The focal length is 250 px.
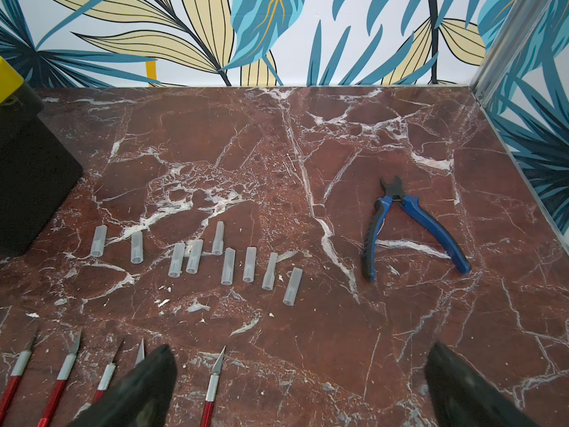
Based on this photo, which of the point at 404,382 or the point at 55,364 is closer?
the point at 404,382

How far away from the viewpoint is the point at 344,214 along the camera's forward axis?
34.8 centimetres

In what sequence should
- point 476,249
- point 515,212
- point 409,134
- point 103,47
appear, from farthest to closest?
point 103,47 > point 409,134 > point 515,212 > point 476,249

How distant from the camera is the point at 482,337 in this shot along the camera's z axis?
0.860ft

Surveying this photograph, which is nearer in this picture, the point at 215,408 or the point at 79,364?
the point at 215,408

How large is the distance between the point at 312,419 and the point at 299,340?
6.4 cm

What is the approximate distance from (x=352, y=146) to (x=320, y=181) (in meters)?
0.091

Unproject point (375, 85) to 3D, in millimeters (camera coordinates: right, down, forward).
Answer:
(186, -242, 503)

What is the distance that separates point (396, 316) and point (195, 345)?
8.61 inches

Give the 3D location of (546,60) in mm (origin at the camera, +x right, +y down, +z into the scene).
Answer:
(426, -232, 387)

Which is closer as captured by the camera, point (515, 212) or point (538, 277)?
point (538, 277)

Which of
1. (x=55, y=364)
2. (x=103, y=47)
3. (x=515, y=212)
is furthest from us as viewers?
(x=103, y=47)

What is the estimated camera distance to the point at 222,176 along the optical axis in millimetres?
394

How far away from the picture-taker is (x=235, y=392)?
25.2cm

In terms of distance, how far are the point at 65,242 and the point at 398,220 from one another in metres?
0.440

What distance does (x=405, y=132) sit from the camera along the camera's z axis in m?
0.426

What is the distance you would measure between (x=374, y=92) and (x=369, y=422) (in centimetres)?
48.4

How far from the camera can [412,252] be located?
0.315 meters

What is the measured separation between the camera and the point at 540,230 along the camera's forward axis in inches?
12.58

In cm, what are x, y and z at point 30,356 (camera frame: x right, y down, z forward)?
(-26.1, 13.7, 27.9)

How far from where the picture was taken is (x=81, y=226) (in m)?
0.359

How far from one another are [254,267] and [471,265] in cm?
26.5

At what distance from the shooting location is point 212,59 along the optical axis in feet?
1.663
